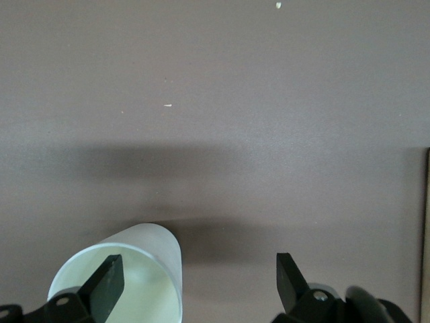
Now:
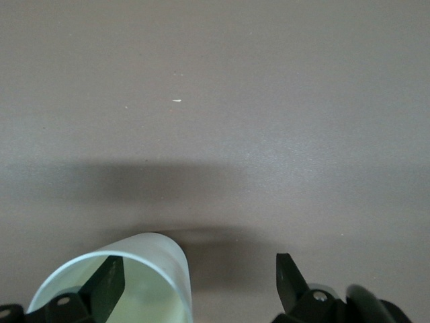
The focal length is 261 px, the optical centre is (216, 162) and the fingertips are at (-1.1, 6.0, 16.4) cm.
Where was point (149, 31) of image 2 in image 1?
[141, 40]
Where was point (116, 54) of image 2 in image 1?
[111, 63]
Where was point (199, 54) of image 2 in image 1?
[188, 62]
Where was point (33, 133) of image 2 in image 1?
[39, 137]
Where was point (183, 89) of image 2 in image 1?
[173, 94]
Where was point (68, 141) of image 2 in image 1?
[72, 143]
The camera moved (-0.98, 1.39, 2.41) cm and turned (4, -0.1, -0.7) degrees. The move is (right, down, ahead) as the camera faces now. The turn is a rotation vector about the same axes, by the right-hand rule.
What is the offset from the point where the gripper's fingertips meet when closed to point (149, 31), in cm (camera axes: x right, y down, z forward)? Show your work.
Match in image 1: (141, 40)
Lens distortion: small
Corrected for the turn = (141, 40) rotated by (-4, 0.1, 0.7) degrees = (145, 61)
Shift in y = 61 - 31 = 30 px
Pixels from centre = 61 - 162 = -101 px
Depth = (focal length * move down - pixels from centre * move ahead) / shift = (261 * 1.39 - (-101) * 2.41) / 30 = (362.79 - (-243.41)) / 30 = 606.2 / 30 = 20.2 cm
Right of the camera ≈ -5.2 cm
Down from the camera ≈ -10.3 cm
From the fingertips = (right, down, depth) - fingertips = (-5.2, -10.3, 20.2) - (-1.1, 6.0, 16.4) = (-4.1, -16.3, 3.8) cm
Between the fingers? no
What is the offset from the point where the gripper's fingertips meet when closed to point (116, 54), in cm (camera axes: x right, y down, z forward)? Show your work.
Match in image 1: (111, 63)
Lens distortion: small
Corrected for the turn = (111, 63) rotated by (-4, 0.1, 0.7) degrees = (115, 82)
Shift in y = 82 - 54 = 28 px
Pixels from centre = 82 - 162 = -80 px
Depth = (focal length * move down - pixels from centre * move ahead) / shift = (261 * 1.39 - (-80) * 2.41) / 28 = (362.79 - (-192.8)) / 28 = 555.59 / 28 = 19.8 cm
Right of the camera = (x - centre x) * depth / focal length = (116 - 216) * 19.8 / 261 = -7.6 cm
Down from the camera = (y - centre y) * depth / focal length = (54 - 162) * 19.8 / 261 = -8.2 cm
From the fingertips = (right, down, depth) - fingertips = (-7.6, -8.2, 19.8) - (-1.1, 6.0, 16.4) = (-6.5, -14.2, 3.4) cm
Between the fingers? no
